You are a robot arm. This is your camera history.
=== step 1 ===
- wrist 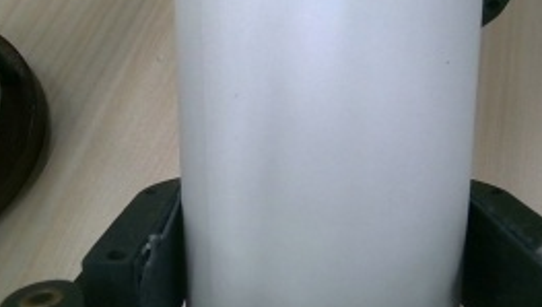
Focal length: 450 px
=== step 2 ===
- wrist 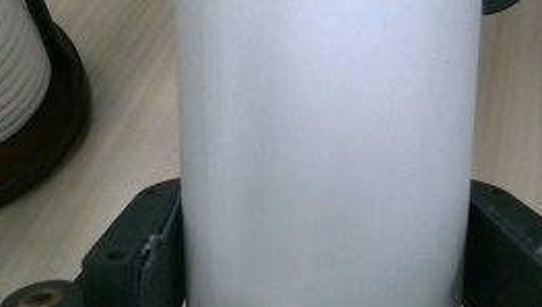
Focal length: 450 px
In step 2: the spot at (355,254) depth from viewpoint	6.8 cm
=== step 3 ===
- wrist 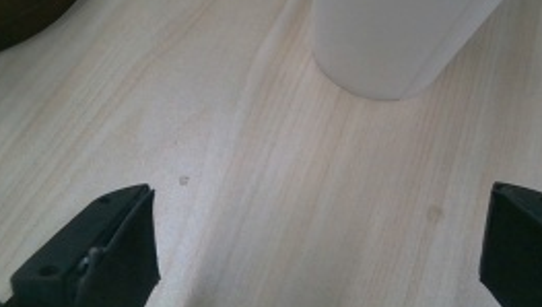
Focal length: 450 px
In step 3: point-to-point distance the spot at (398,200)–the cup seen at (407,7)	6.2 cm
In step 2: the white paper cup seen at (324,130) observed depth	6.6 cm
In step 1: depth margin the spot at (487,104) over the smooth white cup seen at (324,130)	13.3 cm
